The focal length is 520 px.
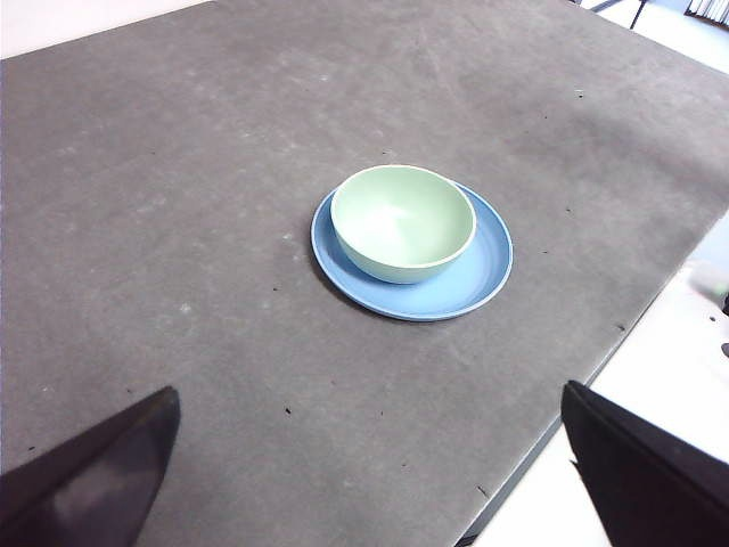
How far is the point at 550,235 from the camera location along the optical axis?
1.867 feet

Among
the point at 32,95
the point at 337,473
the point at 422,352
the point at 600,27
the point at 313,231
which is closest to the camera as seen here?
the point at 337,473

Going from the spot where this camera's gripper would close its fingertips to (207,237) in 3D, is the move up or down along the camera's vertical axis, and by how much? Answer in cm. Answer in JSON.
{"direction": "up", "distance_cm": 6.6}

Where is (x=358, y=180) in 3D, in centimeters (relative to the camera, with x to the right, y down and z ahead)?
(-1.5, -9.3, 51.3)

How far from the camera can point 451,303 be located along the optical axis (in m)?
0.486

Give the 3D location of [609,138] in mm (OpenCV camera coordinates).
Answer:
(317, -182, 696)

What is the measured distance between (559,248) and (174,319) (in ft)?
1.289

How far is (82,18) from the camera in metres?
0.723

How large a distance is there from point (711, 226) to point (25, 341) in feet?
2.323

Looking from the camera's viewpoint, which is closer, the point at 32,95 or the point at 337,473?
the point at 337,473

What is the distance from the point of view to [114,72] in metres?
0.682

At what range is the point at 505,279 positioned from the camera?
1.599 ft

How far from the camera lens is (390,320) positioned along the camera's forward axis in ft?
1.557

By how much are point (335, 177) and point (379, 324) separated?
0.680 feet

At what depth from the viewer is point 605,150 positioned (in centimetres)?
67.8

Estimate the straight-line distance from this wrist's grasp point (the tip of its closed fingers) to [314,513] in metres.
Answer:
0.281

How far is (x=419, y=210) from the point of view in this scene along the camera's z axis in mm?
535

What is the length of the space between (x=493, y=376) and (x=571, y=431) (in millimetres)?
342

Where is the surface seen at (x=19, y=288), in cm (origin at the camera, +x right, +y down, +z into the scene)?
(-31.1, 1.3, 45.7)

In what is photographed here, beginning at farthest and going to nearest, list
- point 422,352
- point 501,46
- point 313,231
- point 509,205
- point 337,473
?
1. point 501,46
2. point 509,205
3. point 313,231
4. point 422,352
5. point 337,473

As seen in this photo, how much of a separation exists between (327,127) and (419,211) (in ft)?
0.655

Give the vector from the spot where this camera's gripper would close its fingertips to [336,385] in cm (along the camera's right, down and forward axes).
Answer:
(-3.1, 6.3, 30.4)

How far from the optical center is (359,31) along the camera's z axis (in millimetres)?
822

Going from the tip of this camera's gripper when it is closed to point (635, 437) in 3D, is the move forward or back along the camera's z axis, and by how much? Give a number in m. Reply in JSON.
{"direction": "back", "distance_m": 0.031}

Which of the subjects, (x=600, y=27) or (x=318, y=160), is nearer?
(x=318, y=160)

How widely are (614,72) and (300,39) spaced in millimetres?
491

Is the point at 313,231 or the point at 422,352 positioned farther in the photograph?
the point at 313,231
